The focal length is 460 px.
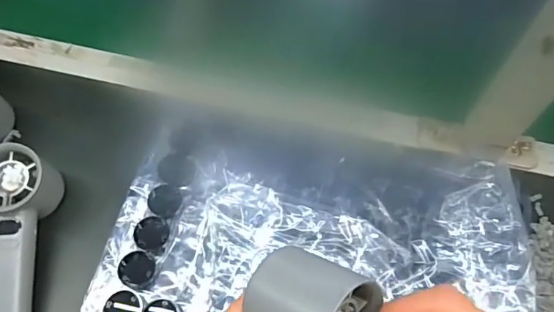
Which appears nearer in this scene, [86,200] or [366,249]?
[366,249]

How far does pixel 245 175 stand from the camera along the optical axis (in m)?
0.43

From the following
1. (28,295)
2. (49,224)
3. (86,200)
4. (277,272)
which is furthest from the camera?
(86,200)

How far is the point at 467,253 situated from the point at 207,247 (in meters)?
0.22

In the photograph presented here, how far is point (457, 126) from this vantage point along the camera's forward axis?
1.587ft

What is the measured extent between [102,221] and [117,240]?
0.08m

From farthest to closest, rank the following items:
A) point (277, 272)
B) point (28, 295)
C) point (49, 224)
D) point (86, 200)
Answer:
point (86, 200) → point (49, 224) → point (28, 295) → point (277, 272)

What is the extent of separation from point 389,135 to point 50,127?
36.2cm

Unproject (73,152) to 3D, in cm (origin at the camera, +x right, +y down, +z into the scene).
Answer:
(-21.9, -0.4, 49.2)

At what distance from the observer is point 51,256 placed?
0.41m

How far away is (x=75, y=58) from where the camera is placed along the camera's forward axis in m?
0.51

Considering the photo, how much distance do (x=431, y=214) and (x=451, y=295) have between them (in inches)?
7.76

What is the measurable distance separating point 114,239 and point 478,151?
13.82 inches

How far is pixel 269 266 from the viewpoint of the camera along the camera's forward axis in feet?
0.82

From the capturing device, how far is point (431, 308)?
22.6 cm

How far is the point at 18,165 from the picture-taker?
0.39 metres

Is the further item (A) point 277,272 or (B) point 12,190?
(B) point 12,190

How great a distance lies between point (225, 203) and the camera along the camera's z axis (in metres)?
0.41

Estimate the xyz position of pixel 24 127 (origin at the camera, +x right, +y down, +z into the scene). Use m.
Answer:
(-0.256, -0.029, 0.465)

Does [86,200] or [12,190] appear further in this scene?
[86,200]

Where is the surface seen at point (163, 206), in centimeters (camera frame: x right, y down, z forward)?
(-10.1, 4.4, 40.6)

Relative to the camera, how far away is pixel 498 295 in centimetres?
37.6
